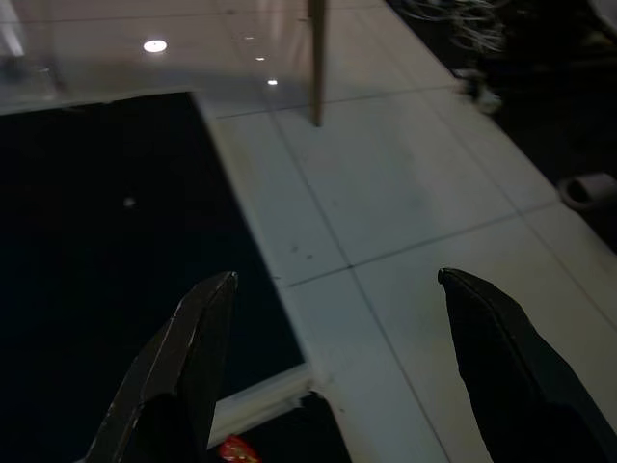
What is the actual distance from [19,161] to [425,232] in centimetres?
99.3

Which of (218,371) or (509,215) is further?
(509,215)

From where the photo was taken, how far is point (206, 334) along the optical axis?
0.08m

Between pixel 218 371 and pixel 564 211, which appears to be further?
pixel 564 211

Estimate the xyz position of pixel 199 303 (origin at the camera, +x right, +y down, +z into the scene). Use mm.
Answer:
(-25, 17, 88)

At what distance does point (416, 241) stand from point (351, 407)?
0.43 metres

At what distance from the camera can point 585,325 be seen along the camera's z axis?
0.93m

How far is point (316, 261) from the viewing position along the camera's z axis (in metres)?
0.91

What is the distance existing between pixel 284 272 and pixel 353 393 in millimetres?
287

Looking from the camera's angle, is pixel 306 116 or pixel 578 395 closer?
pixel 578 395

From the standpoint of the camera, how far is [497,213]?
1.08 m

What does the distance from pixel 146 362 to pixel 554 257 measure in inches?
46.10

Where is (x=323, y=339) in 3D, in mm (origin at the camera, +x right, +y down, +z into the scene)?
(28, 234, 818)

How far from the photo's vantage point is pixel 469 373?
0.09 meters

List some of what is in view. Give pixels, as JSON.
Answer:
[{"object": "red wrapper", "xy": [234, 449]}]

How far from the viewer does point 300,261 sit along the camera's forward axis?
0.90m

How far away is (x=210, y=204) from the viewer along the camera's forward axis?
3.088ft

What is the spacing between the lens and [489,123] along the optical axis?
4.268 ft
